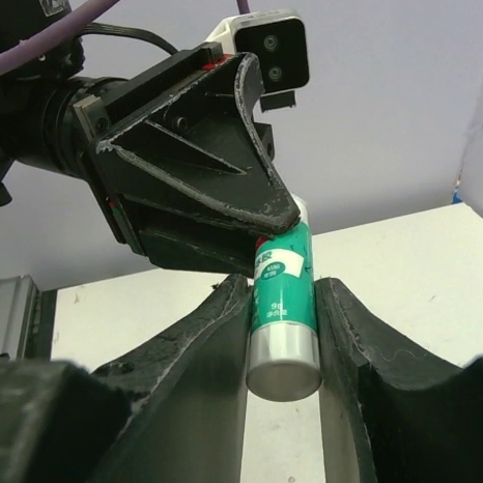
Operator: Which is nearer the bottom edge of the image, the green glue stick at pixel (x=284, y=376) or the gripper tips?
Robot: the green glue stick at pixel (x=284, y=376)
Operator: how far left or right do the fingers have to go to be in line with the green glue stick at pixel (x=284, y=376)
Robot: 0.1 cm right
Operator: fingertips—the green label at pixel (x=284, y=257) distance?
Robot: 1.3 cm
